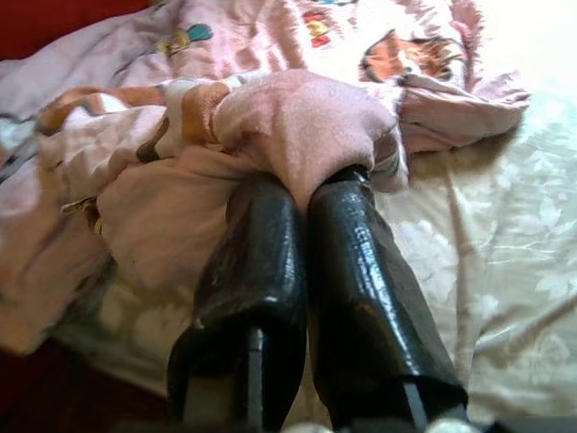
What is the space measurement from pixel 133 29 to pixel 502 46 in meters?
0.657

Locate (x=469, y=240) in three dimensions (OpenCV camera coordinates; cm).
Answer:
(21.5, 2.8, 45.1)

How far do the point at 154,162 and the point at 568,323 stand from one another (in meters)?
0.447

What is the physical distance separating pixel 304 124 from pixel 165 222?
0.056 metres

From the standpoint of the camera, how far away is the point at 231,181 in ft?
0.317

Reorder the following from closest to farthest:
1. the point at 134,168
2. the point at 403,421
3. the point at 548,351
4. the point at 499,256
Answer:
the point at 403,421, the point at 134,168, the point at 548,351, the point at 499,256

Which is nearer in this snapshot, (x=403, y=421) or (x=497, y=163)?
(x=403, y=421)

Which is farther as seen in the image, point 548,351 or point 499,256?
point 499,256

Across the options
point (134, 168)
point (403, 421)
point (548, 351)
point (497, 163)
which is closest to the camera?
point (403, 421)

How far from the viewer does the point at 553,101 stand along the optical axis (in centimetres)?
61.9

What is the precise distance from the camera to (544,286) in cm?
41.4

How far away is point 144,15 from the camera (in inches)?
31.24

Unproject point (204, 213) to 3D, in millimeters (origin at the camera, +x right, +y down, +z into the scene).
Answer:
(-24, -1, 105)

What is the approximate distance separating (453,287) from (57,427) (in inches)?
32.54

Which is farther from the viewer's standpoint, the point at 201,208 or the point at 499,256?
the point at 499,256

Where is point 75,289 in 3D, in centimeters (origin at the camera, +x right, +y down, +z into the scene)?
(-24.6, 8.4, 42.9)

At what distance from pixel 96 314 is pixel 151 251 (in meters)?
0.383

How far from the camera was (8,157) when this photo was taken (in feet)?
1.590

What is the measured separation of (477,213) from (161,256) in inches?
17.96

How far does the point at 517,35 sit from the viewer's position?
0.748m

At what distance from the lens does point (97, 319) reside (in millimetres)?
434

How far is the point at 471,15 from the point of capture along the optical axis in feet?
2.325

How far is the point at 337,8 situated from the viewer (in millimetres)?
783
